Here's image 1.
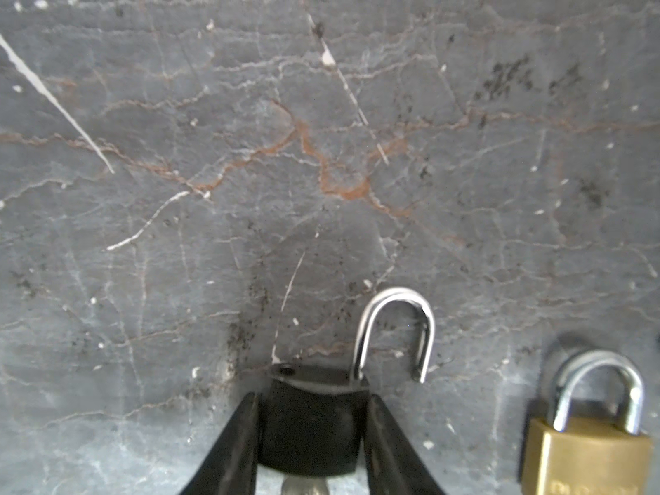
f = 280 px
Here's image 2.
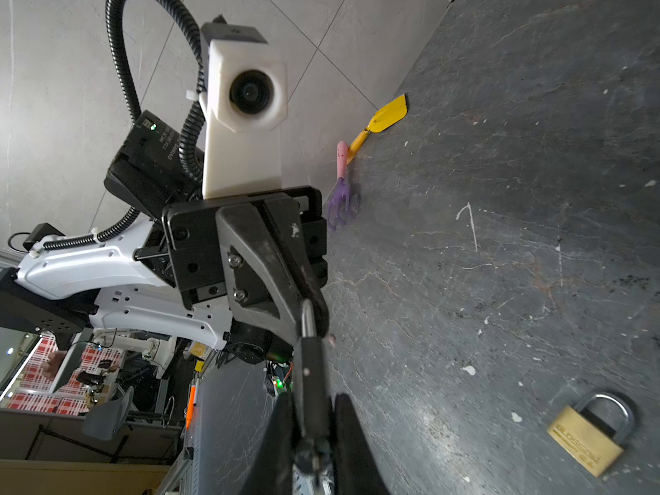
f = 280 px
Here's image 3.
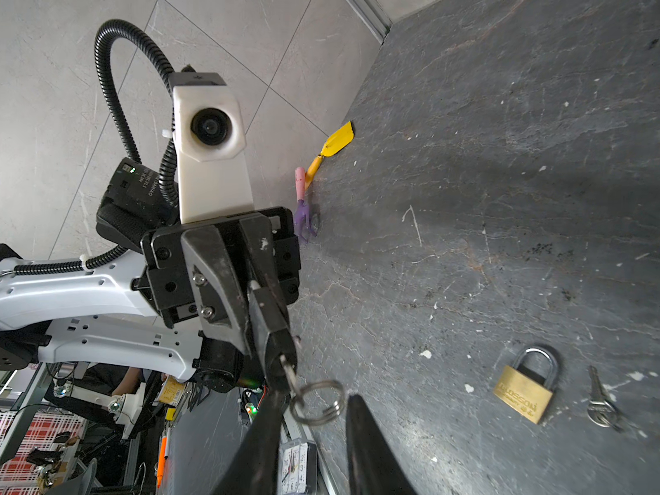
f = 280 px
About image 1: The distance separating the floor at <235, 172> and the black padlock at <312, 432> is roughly 3.1 inches.
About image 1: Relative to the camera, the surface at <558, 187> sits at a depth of 3.7 inches.
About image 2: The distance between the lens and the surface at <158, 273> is 11.8 inches.
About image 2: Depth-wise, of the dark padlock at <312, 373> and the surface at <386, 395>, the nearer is the dark padlock at <312, 373>.
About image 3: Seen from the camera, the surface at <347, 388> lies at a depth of 14.9 inches.
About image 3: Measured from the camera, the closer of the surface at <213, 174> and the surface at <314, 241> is the surface at <213, 174>.
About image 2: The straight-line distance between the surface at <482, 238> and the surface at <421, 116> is 11.2 inches.
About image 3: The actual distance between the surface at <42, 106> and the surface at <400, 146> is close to 26.4 inches.
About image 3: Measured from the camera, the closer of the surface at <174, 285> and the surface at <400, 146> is the surface at <174, 285>.
